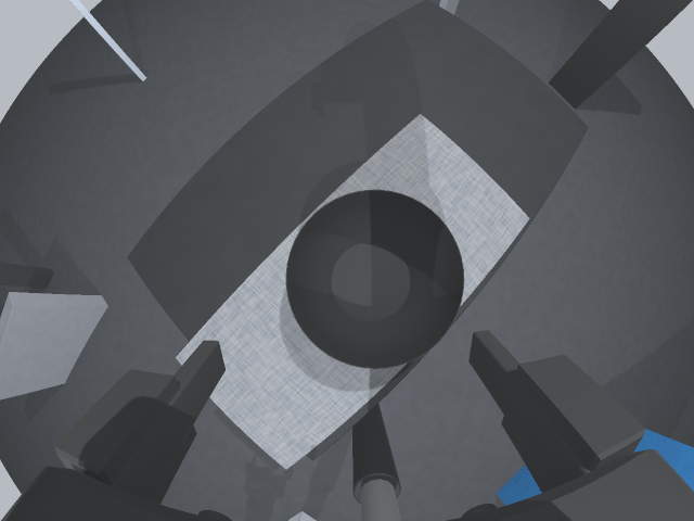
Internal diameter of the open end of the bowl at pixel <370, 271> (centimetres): 23.6 cm
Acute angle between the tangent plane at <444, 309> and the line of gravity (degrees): 15 deg
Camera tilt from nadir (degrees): 6 deg
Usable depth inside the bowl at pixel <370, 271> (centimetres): 11.5 cm
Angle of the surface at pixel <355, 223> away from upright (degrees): 33 deg
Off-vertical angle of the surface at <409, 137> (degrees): 90 deg
